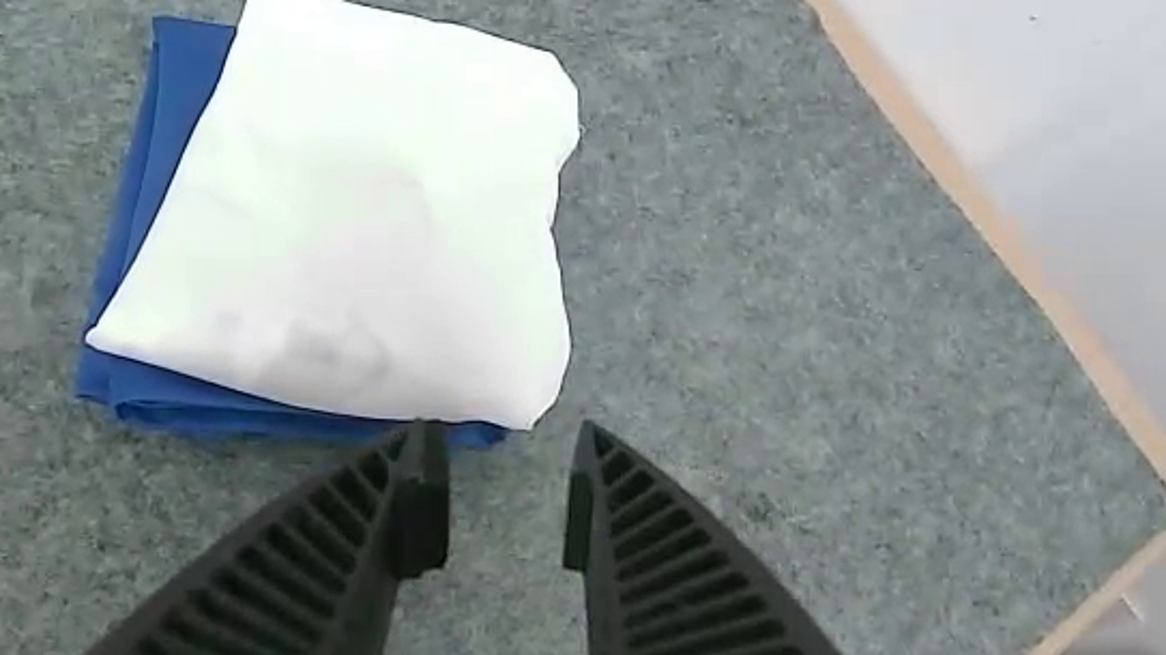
For the white shirt at (361, 237), is its width over 0.2 meters? Yes or no?
no
The blue shirt at (168, 117) is how far from the camera? Measure in metres. Just the number.
0.310
what is distance between the blue shirt at (168, 117) and the white shirt at (361, 237)
Measure in metres. Just the number.
0.075
